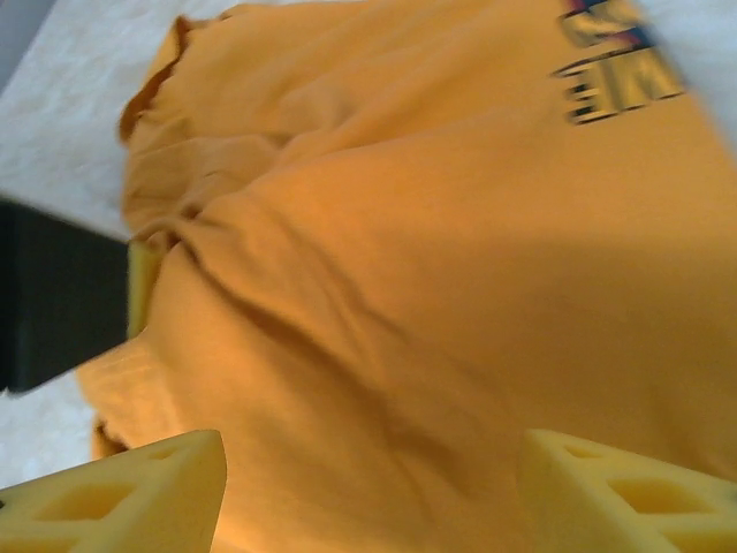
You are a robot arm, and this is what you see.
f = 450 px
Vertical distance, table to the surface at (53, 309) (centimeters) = 12.6
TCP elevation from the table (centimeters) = 11.7
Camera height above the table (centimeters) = 20.9
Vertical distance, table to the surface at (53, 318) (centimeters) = 12.4
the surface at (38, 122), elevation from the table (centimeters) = 0.0
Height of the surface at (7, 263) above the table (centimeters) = 14.2
